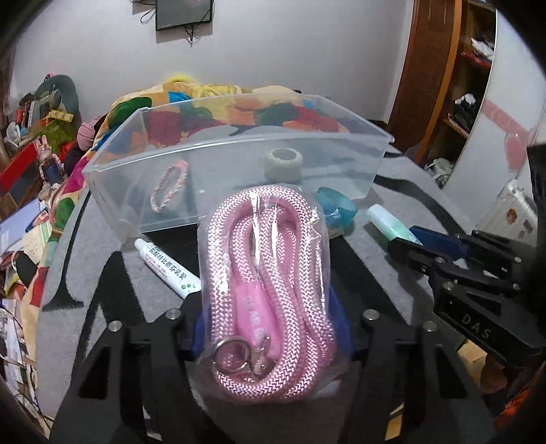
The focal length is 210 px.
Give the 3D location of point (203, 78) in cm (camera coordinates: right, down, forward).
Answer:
(-53.5, -108.6, 127.0)

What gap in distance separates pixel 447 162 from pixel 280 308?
5.675 ft

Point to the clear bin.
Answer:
[235, 143]

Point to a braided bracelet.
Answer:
(170, 184)

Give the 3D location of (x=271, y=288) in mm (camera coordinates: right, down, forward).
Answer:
(-1, 31, 92)

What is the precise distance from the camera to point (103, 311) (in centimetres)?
10.4

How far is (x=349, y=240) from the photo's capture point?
0.548ft

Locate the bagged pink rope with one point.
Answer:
(270, 290)

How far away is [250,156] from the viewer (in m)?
0.138

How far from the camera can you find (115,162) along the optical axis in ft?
0.346

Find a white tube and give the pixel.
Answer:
(167, 266)

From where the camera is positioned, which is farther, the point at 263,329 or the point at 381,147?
the point at 381,147

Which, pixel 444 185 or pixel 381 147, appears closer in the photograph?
pixel 381 147

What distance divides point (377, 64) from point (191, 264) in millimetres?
2389

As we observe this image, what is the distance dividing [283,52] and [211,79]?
23.93 inches

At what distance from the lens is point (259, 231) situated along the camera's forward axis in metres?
0.109

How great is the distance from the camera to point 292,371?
68 millimetres

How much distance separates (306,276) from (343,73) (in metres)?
2.110

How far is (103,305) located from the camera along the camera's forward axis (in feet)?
0.351

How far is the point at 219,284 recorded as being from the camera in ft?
0.296

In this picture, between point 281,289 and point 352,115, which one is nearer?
point 281,289
